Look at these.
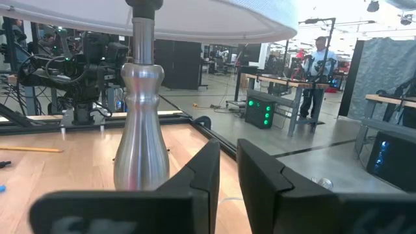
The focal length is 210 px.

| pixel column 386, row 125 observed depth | 7.6 feet |
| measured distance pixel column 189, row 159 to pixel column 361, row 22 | 16.6 feet |
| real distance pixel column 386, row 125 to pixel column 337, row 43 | 8.7 feet |
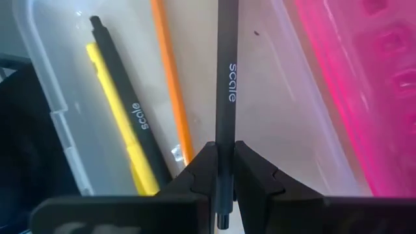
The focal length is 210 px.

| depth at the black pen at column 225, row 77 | 0.3 feet |
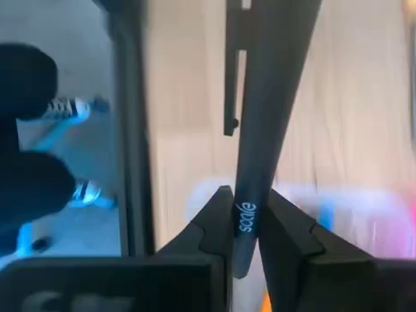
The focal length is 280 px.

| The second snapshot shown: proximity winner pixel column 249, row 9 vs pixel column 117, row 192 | Pixel column 249, row 9 |
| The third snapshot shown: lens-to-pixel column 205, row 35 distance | 0.7 feet |
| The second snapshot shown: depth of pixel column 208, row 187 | 0.2 feet |
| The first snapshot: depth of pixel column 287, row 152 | 8.6 feet |
